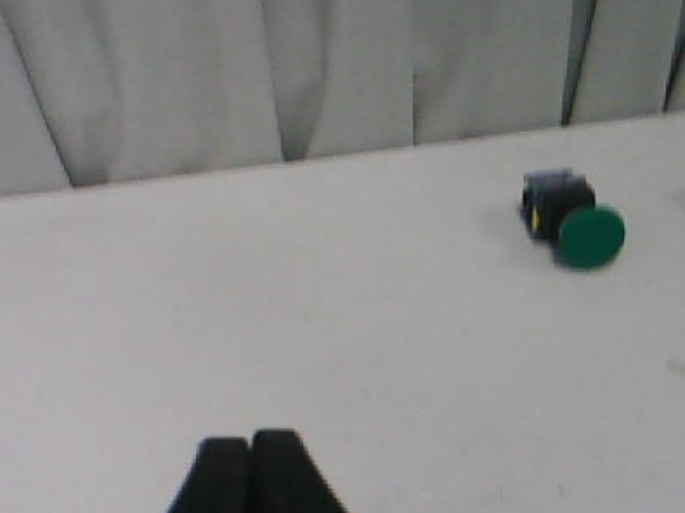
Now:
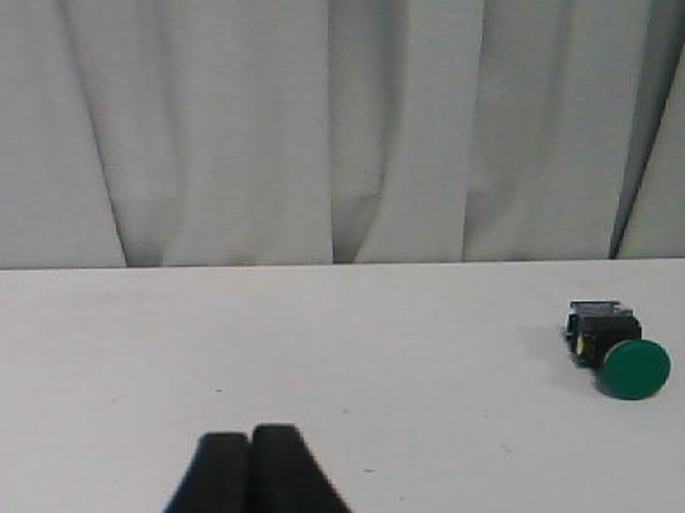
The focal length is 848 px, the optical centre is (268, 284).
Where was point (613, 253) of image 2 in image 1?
[565, 119]
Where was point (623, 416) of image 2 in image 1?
[581, 288]
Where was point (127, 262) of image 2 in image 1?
[71, 182]
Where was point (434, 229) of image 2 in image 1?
[382, 115]
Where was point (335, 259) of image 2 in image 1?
[285, 155]
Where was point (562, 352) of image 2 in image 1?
[518, 229]
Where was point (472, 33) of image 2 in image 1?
out of view
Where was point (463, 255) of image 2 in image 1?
[414, 137]
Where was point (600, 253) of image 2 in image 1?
[552, 121]
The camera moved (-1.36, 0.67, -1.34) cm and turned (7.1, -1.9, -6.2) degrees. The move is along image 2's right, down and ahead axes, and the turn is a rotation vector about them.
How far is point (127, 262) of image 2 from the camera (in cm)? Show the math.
Match in image 1: (71, 182)
Lens distortion: small
Without the rotation = (71, 182) rotated by (-7.1, 1.9, 6.2) degrees = (108, 269)
Parallax in x = 108 − 127 = -19 px
Pixels from centre = 108 − 268 = -160 px
Depth = (focal length × move right − pixels from centre × move ahead) / parallax = (848 × (-1.36) − (-160) × (-1.34)) / (-19) = (-1153.28 − 214.4) / (-19) = -1367.68 / (-19) = 72.0 cm
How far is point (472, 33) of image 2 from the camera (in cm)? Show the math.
Match in image 1: out of view, so can't triangulate
Estimated depth ≈ 58.9 cm
